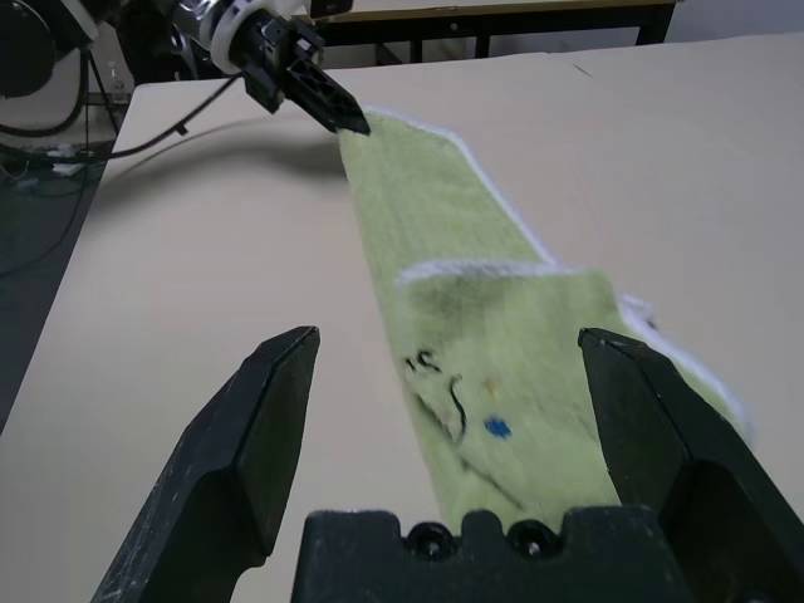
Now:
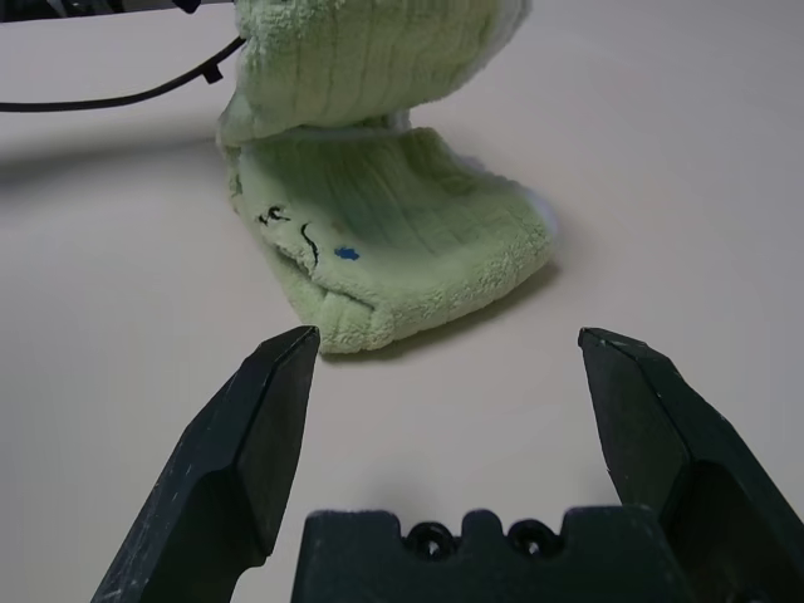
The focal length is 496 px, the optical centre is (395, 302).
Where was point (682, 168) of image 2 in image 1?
[800, 287]
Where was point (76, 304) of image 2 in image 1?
[196, 380]
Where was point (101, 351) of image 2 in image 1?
hidden
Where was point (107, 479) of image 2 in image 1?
hidden
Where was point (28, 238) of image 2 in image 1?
[159, 306]
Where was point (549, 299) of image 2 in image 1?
hidden
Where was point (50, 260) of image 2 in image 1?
[177, 332]
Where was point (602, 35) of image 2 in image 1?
[709, 126]
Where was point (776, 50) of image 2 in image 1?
out of view
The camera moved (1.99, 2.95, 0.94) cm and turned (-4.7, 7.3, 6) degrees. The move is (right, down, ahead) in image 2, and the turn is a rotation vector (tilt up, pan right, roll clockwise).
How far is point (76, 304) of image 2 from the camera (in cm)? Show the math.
Match in image 1: (196, 380)
Lens distortion: small
Corrected for the turn = (196, 380) rotated by (4.7, -7.3, -6) degrees = (129, 367)
Shift in y = 367 - 304 = 63 px
Pixels from centre = 367 - 302 = 65 px
Depth = (focal length * move down - pixels from centre * move ahead) / shift = (496 * 2.95 - 65 * 0.94) / 63 = (1463.2 - 61.1) / 63 = 1402.1 / 63 = 22.3 cm
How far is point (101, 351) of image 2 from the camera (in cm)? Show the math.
Match in image 1: hidden, so can't triangulate
Estimated depth: about 20.0 cm
